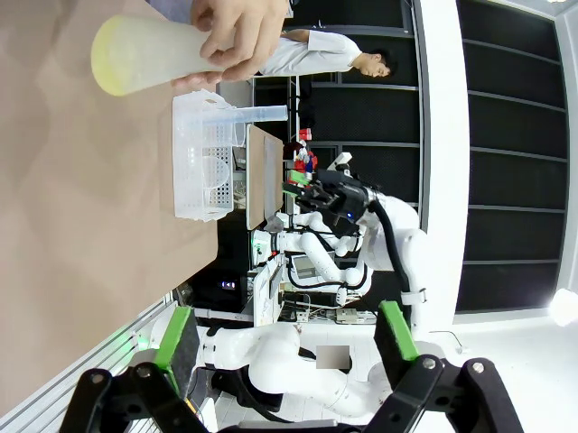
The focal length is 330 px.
Question: The spot at (179, 171) or the spot at (103, 282), which one's closer?
Answer: the spot at (103, 282)

Question: Using depth, how far is the spot at (179, 171) from the spot at (95, 82)? Measure in mm.
Answer: about 299 mm

Question: Relative to the camera, is the spot at (95, 82) farther off than the spot at (44, 234)? (Y/N)
Answer: Y

Question: Along the viewing direction, how far away is the spot at (480, 107)? Measure in mm.
Answer: about 3999 mm

Question: Out of the spot at (191, 116) and the spot at (508, 57), which is closer in?
Answer: the spot at (191, 116)

